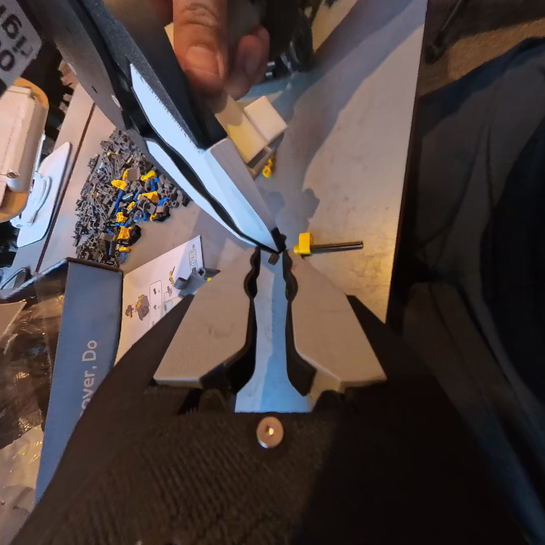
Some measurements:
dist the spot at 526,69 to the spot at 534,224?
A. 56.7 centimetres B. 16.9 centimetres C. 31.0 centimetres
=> B. 16.9 centimetres
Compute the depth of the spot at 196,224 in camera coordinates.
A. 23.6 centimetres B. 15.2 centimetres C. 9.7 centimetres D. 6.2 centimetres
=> A. 23.6 centimetres
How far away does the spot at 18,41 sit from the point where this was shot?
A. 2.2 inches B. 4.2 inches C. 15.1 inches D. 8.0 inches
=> B. 4.2 inches
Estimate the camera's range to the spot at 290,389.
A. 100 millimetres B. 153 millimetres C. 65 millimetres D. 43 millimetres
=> B. 153 millimetres
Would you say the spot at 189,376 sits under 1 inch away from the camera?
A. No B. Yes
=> A. No
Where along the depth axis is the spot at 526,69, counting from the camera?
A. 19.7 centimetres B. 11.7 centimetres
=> A. 19.7 centimetres
